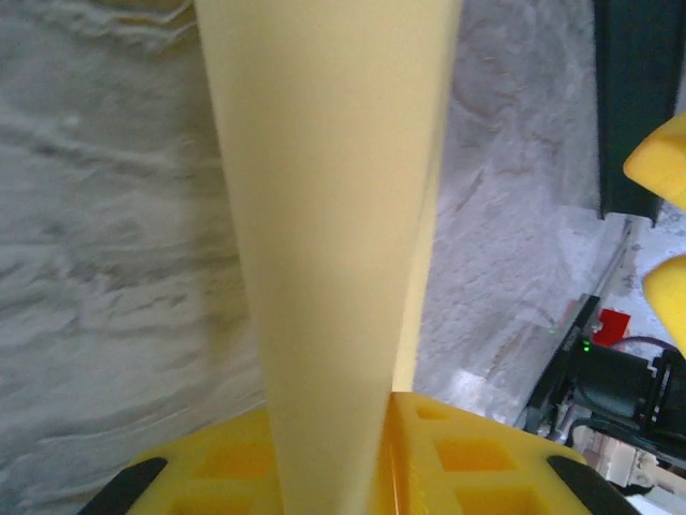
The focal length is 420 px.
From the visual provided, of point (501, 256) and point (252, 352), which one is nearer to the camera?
point (252, 352)

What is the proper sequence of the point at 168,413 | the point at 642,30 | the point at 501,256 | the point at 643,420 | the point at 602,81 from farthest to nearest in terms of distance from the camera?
the point at 643,420, the point at 602,81, the point at 642,30, the point at 501,256, the point at 168,413

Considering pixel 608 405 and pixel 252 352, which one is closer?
pixel 252 352

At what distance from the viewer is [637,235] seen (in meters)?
0.613

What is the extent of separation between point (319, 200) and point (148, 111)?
0.101ft

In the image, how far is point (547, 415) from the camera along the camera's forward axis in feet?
1.177

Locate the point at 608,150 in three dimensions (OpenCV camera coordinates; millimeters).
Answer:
(203, -84, 325)

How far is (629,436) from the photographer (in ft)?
1.212

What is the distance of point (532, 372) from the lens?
0.320m

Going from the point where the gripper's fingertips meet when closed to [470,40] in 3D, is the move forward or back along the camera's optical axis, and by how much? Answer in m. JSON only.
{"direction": "forward", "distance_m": 0.039}

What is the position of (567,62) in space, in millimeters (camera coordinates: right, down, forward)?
(112, -100, 213)

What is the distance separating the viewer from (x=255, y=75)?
54 millimetres

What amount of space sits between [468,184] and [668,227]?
59.1 cm

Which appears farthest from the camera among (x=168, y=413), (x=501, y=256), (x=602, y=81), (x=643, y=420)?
(x=643, y=420)

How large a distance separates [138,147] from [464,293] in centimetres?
14.3

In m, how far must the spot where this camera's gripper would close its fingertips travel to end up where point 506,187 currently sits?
0.134

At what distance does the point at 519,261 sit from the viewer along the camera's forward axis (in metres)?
0.226

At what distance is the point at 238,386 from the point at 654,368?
0.414m

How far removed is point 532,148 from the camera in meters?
0.201

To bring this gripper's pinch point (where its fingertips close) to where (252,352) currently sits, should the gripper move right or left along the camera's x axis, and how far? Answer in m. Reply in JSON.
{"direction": "left", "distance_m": 0.022}

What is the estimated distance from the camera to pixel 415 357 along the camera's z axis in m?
0.153

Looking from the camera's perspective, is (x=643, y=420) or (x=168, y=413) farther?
(x=643, y=420)

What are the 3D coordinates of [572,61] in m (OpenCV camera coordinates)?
(0.118, -0.103, 0.218)

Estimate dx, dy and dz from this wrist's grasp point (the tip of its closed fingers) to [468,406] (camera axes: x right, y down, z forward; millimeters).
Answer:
(61, 42, 125)

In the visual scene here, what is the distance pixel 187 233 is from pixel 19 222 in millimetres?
24

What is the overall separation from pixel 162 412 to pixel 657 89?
0.322 meters

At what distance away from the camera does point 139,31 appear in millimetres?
60
